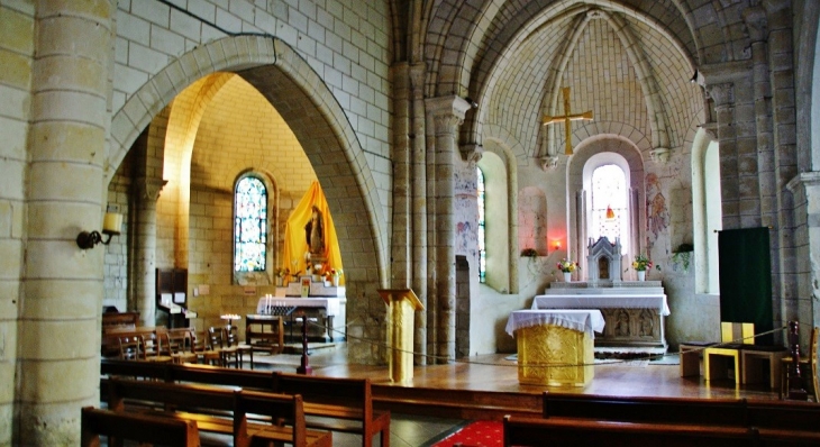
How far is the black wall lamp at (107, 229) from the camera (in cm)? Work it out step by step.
Endpoints: (79, 248), (122, 214)
Physical size ≈ 41.1 cm
Apparent size = √((122 − 79)² + (248 − 214)²) = 55 px
Focal length ≈ 720 px
Depth = focal length × physical size ÷ apparent size = 720 × 41.1 ÷ 55 = 538.0 cm
